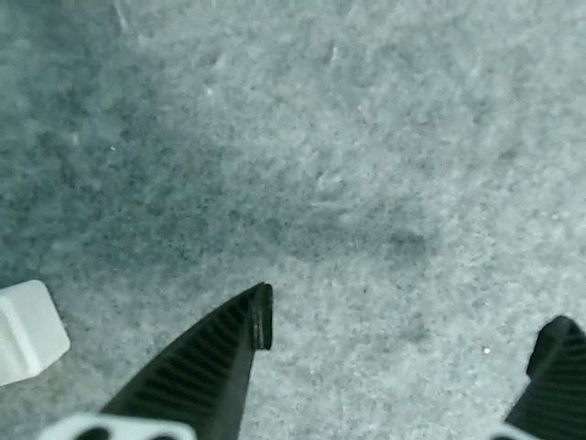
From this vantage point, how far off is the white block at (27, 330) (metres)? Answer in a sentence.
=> Measured from the camera, the white block at (27, 330) is 0.136 m away.
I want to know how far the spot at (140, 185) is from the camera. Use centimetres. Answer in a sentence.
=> The z-distance from the camera to the spot at (140, 185) is 14.2 cm.
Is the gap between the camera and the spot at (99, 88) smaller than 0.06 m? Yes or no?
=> no
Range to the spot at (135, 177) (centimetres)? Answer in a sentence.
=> Looking through the camera, the spot at (135, 177) is about 14.2 cm away.
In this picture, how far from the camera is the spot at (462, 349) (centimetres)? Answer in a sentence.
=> The spot at (462, 349) sits 15.3 cm from the camera.
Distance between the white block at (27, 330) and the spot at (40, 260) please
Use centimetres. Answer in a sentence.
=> As the crow flies, the white block at (27, 330) to the spot at (40, 260) is 2.5 cm.
